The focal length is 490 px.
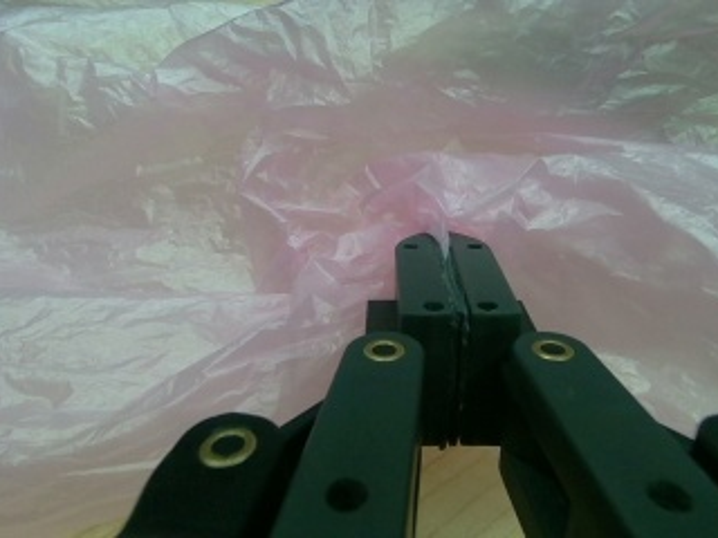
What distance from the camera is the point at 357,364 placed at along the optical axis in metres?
0.07

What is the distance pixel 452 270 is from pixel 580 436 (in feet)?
0.18

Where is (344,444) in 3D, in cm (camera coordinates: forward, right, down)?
(5.7, -0.2, 2.1)

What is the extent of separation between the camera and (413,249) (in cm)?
11.7

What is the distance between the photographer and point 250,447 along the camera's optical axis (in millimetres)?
61

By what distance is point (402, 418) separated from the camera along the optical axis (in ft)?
0.20

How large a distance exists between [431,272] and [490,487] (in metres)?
0.06

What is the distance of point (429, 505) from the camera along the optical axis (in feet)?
0.39

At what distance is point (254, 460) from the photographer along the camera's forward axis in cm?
5.8

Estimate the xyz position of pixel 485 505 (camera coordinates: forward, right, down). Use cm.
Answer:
(11.5, 3.1, 5.7)

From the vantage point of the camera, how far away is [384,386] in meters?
0.07

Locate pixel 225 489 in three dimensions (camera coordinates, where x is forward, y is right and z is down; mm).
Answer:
(54, -14, 24)

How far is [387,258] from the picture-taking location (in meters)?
0.15

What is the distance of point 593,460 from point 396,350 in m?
0.03

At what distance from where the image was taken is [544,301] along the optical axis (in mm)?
150
